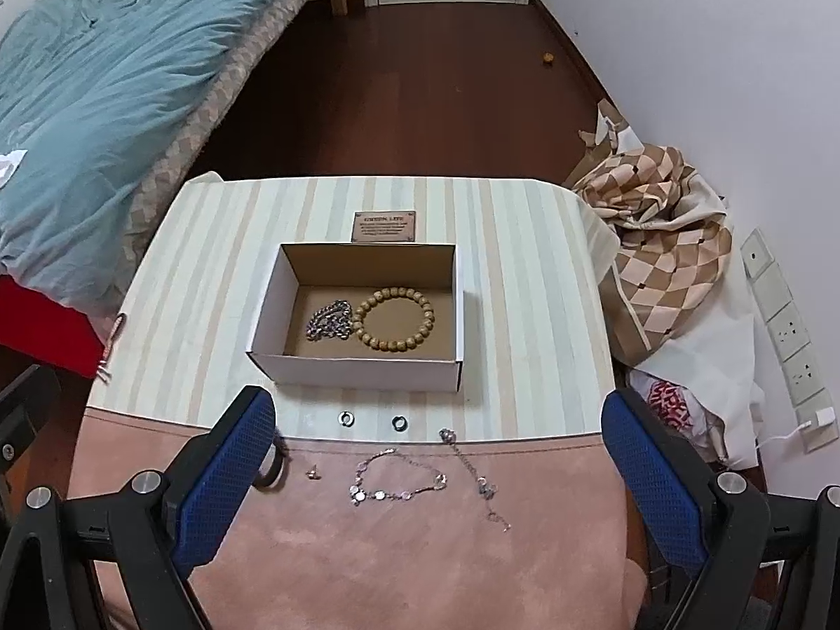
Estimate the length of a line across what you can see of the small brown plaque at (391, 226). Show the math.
Actual size ≈ 7.6 cm
Opposite edges: (352, 228), (415, 226)
Size in pixels = sqrt((415 - 352)^2 + (228 - 226)^2) = 63 px
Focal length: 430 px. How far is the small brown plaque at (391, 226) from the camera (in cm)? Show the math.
Depth = focal length * actual size / size in pixels = 430 * 7.6 / 63 = 51.9 cm
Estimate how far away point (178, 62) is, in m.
0.631
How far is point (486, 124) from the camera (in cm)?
138.5
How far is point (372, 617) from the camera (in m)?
0.268
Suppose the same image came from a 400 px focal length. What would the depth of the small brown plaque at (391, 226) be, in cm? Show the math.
Depth = focal length * actual size / size in pixels = 400 * 7.6 / 63 = 48.3 cm
